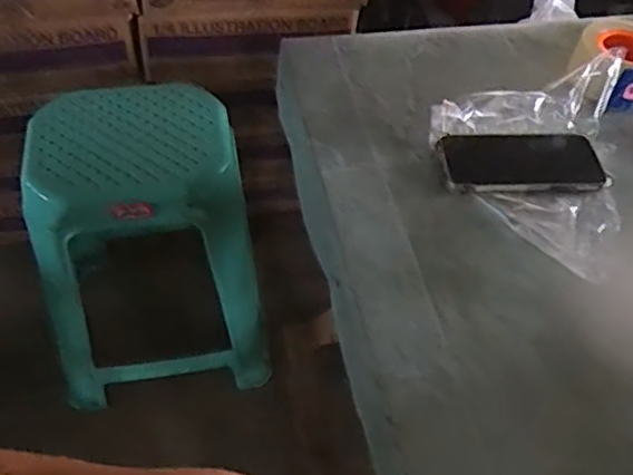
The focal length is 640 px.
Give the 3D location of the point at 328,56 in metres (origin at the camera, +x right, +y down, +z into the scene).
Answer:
(0.014, -0.214, 0.763)

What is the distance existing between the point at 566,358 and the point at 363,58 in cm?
44.2

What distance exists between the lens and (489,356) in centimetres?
52.8

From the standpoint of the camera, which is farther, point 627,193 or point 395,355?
point 627,193

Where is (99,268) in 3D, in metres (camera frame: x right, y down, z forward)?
(-0.523, 0.074, 1.556)

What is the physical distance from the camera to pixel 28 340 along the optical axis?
6.333 feet

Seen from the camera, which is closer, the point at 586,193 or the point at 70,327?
the point at 586,193

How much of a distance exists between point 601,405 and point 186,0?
987mm

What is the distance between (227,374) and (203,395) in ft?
0.242

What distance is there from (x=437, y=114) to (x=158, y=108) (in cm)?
58.4

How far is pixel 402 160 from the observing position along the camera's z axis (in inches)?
27.29

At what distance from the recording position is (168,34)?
1220 millimetres

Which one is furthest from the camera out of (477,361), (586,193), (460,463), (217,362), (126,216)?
(217,362)

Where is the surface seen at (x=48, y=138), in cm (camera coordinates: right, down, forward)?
(-45.0, -16.6, 108.2)

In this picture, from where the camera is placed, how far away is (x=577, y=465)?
0.478 m

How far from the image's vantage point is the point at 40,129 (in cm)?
111.6

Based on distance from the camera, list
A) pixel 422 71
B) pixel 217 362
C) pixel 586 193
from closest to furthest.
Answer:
pixel 586 193 → pixel 422 71 → pixel 217 362

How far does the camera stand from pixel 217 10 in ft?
3.937

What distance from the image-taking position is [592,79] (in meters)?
0.725

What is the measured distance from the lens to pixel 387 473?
473mm

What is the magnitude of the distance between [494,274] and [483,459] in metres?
0.175

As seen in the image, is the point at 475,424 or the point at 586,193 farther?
the point at 586,193

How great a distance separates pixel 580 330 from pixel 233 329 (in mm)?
868
